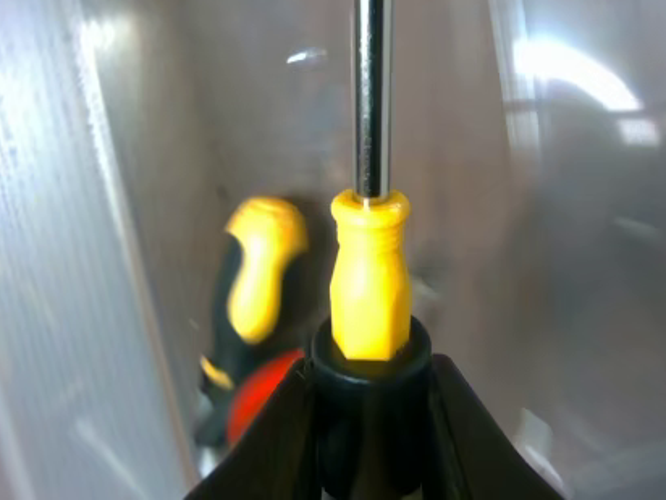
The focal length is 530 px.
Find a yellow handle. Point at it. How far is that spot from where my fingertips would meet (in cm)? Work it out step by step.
Where the fingertips would meet: at (364, 399), depth ≈ 9.5 cm
Yellow handle: at (372, 298), depth ≈ 7.6 cm
Forward = object depth - fingertip depth = 7.6 - 9.5 = -1.9 cm
Right of the fingertips ≈ 0.1 cm
Down from the fingertips ≈ -2.2 cm
Total distance = √(forward² + right² + down²) = √((-1.9)² + 0.1² + (-2.2)²) = 2.9 cm
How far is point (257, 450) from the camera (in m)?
0.063
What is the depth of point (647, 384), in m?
0.231
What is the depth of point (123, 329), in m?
0.205
